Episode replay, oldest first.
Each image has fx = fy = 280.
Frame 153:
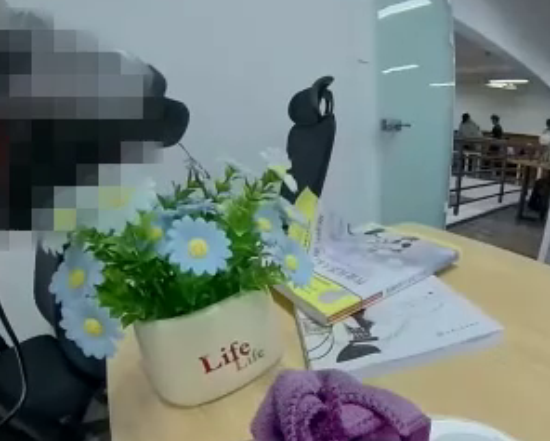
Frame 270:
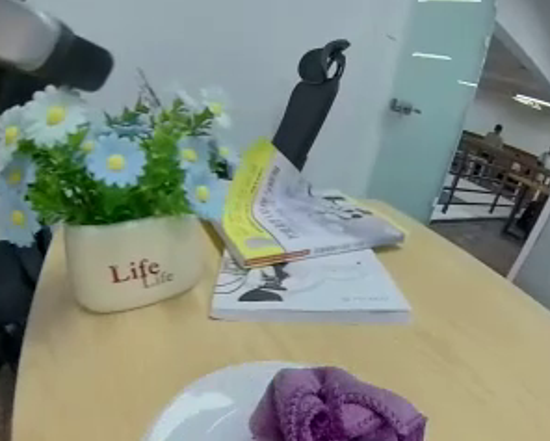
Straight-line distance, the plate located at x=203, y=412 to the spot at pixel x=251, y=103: 1455 millimetres.
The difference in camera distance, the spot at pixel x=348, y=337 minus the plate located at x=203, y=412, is 76 millimetres.
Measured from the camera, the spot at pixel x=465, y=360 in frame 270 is 199 millimetres away.
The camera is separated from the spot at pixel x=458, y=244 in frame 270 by 2300 millimetres.
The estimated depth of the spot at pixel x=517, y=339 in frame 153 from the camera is 196 millimetres.
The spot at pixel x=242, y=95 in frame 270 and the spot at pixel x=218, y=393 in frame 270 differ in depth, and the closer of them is the spot at pixel x=218, y=393 in frame 270.
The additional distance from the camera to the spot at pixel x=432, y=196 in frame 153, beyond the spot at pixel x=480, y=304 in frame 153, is 1771 millimetres.
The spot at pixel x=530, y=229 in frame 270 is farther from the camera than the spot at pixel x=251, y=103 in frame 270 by 1355 millimetres.
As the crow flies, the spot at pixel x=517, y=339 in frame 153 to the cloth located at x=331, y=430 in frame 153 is 254 millimetres.
